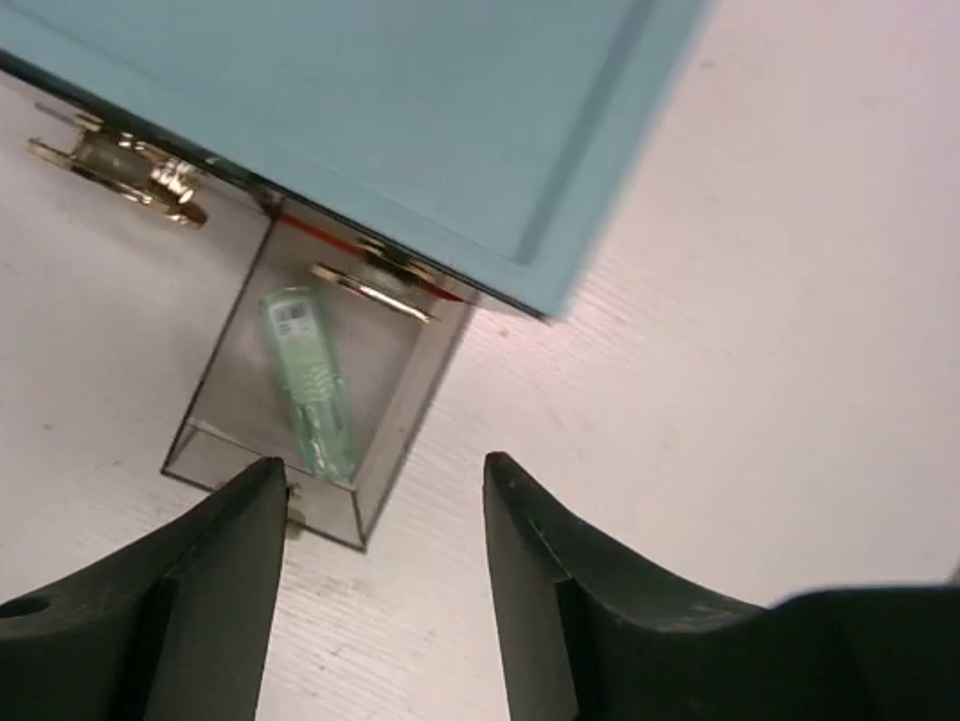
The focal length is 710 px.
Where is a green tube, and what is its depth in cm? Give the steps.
Location: (308, 383)
Opposite edges: (285, 287), (337, 480)
Apparent size = sqrt((337 - 285)**2 + (480 - 287)**2) = 200 px
Real size ~ 9.0 cm
Depth = focal length * real size / apparent size = 710 * 9.0 / 200 = 31.9 cm
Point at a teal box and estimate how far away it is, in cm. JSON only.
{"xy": [335, 69], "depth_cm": 16.3}
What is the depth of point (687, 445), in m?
0.348
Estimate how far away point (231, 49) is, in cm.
16.0
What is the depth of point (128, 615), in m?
0.071
